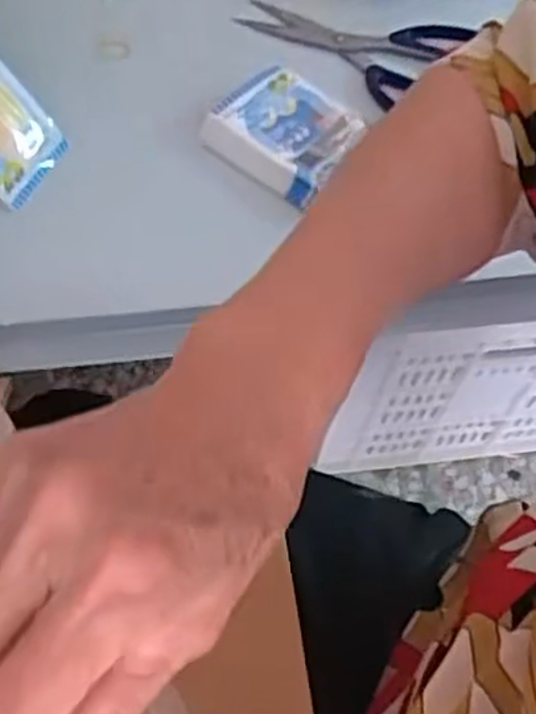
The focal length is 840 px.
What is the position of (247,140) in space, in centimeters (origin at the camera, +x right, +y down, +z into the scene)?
(-1.6, -13.6, 55.9)

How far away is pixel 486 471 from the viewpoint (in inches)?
49.74

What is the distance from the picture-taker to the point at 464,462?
1.260 meters

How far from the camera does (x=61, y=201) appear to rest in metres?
0.538

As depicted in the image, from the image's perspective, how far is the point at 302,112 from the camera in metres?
0.578

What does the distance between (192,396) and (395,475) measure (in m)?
1.059

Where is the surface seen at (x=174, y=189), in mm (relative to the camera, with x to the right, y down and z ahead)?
(-62, -105, 551)

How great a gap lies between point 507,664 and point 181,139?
38.3 cm

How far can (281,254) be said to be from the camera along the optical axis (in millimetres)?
296

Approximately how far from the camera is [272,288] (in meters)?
0.281

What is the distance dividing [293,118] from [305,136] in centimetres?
1.8

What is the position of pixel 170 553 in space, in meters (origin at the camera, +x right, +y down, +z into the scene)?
(-0.022, 0.045, 0.185)

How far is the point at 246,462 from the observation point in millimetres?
219

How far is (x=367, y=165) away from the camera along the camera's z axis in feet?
1.094

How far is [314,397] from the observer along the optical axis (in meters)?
0.245

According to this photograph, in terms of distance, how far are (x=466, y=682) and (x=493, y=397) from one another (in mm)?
843
